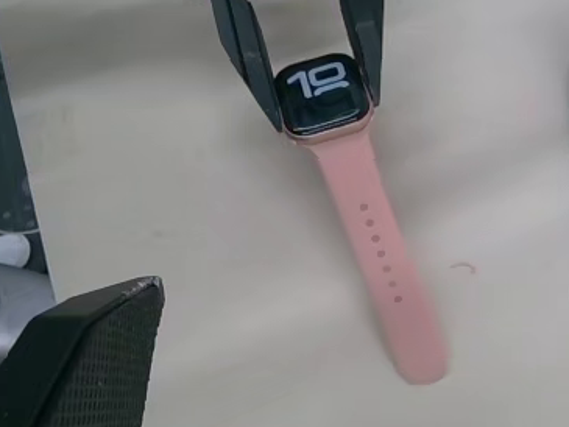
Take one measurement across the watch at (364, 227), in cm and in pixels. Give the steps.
Real span ≈ 13.3 cm
Opposite edges: (309, 62), (417, 384)
Span in pixels = √((417 - 309)² + (384 - 62)²) = 340 px
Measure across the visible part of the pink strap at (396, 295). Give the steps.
Real span ≈ 10.3 cm
Opposite edges: (338, 137), (428, 383)
Span in pixels = √((428 - 338)² + (383 - 137)²) = 262 px
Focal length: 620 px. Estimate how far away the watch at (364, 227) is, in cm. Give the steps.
Depth = focal length · real span / span in pixels = 620 · 13.3 / 340 = 24.3 cm
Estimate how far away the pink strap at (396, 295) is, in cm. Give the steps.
Depth = focal length · real span / span in pixels = 620 · 10.3 / 262 = 24.4 cm
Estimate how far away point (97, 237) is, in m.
0.29
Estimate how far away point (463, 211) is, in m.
0.28
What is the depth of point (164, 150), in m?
0.31
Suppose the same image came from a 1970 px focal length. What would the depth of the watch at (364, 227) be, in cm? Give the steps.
Depth = focal length · real span / span in pixels = 1970 · 13.3 / 340 = 77.1 cm
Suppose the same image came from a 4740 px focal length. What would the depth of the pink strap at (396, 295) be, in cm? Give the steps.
Depth = focal length · real span / span in pixels = 4740 · 10.3 / 262 = 186.3 cm
